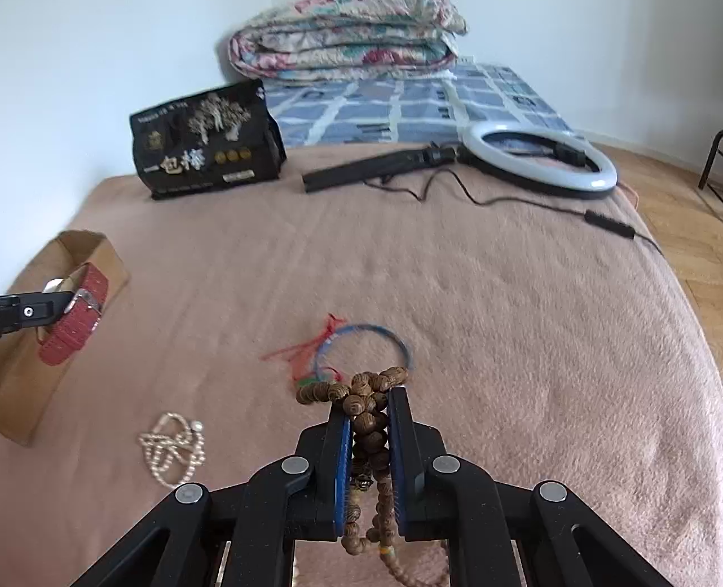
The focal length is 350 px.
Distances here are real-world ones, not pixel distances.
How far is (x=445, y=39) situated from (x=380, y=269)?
0.906 meters

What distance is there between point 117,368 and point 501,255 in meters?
0.388

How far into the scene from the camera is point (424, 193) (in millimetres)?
405

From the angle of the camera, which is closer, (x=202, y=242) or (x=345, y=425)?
(x=345, y=425)

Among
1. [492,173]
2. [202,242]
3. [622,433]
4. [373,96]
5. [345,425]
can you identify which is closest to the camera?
[345,425]

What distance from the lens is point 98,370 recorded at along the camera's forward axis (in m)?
0.264

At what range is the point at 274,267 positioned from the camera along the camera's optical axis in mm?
336

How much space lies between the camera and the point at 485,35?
1.093 metres

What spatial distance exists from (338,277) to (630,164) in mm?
1613

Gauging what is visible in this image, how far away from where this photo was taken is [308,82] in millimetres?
959

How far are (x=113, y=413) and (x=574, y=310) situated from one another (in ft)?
1.351

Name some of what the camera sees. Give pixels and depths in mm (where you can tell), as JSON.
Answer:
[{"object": "black printed bag", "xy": [208, 145], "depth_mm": 431}, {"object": "folded quilt", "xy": [343, 44], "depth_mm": 873}, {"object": "wooden bead necklace", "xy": [366, 424]}, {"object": "pearl strand", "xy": [174, 447]}]

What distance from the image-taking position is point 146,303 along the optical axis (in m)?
0.321

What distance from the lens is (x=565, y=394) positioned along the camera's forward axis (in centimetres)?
21.1

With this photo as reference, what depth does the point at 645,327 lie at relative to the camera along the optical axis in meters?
0.237

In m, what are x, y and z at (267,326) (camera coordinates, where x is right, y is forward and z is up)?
(-0.079, 0.284, -0.027)

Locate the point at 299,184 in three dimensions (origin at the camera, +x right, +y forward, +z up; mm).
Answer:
(-84, 454, 150)

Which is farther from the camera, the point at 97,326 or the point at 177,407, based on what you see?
the point at 97,326
